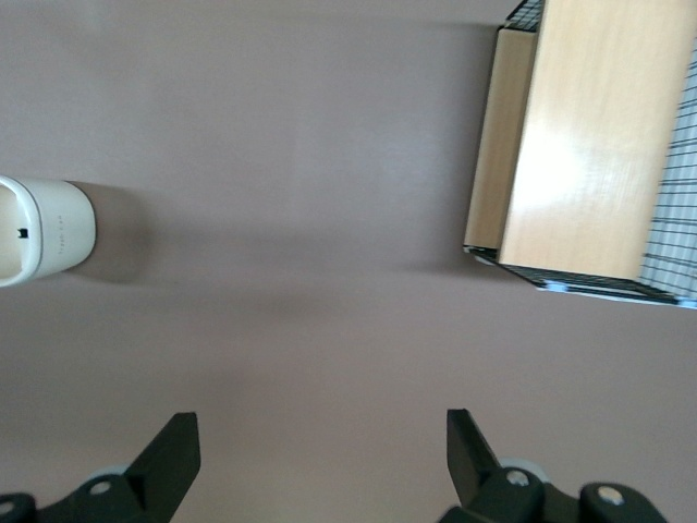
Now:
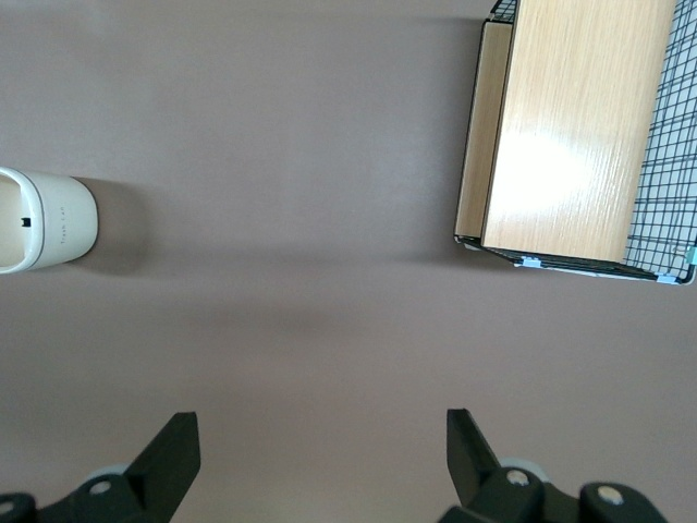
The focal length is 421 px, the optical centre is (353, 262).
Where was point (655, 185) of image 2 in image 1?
[672, 205]
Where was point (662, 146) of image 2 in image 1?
[682, 166]
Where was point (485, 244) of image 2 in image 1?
[501, 261]
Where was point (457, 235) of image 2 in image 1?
[467, 246]
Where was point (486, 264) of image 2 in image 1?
[495, 274]
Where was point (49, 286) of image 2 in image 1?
[44, 293]
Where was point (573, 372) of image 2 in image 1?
[576, 379]
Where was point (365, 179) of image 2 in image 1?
[374, 187]
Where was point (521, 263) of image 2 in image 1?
[544, 287]
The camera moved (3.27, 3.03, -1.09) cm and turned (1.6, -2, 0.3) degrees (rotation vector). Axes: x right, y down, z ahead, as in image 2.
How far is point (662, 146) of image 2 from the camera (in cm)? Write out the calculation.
In image 1: (682, 166)
Lens distortion: small
With the camera's turn undone = (682, 166) rotated by (-1.6, 2, -0.3) degrees = (704, 174)
Parallax in x = 704 - 662 = 42 px
Pixels from centre = 704 - 353 = 351 px
Depth = (focal length * move right - pixels from centre * move ahead) / parallax = (421 * 3.27 - 351 * (-1.09)) / 42 = (1376.67 - (-382.59)) / 42 = 1759.26 / 42 = 41.9 cm
